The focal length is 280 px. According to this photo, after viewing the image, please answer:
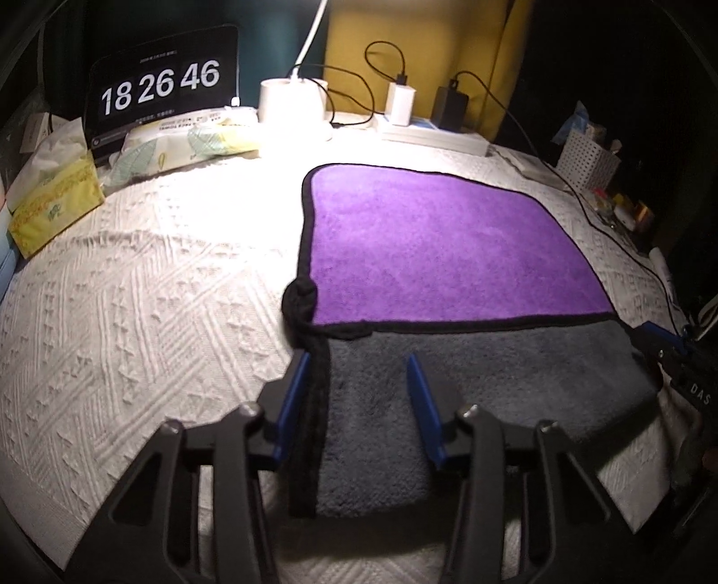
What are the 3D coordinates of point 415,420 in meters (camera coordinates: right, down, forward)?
(0.025, 0.057, 0.109)

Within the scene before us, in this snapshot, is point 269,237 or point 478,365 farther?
point 269,237

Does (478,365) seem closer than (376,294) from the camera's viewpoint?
Yes

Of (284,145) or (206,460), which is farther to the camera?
(284,145)

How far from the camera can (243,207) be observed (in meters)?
0.20

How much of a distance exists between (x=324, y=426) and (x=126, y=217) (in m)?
0.24

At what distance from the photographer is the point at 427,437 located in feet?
0.26

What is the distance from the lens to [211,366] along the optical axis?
0.12 metres

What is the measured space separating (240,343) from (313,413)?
56mm

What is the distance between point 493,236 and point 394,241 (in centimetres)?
9.8

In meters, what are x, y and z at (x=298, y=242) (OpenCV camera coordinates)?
(-0.041, -0.033, 0.185)

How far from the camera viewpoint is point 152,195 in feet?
0.66

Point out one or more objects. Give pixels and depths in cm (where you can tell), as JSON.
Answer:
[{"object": "power strip", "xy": [431, 130], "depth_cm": 34.2}, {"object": "clock tablet", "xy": [161, 90]}, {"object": "purple towel", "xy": [439, 242], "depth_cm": 20.2}, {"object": "tissue box", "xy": [54, 202]}, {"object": "wipes pack", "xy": [179, 143], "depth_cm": 20.7}]

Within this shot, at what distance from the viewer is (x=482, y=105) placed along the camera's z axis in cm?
36.1

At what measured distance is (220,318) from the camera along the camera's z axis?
0.457 ft

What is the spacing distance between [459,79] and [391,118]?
0.524ft

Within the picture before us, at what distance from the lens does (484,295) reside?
0.567ft

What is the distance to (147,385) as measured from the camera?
0.346ft
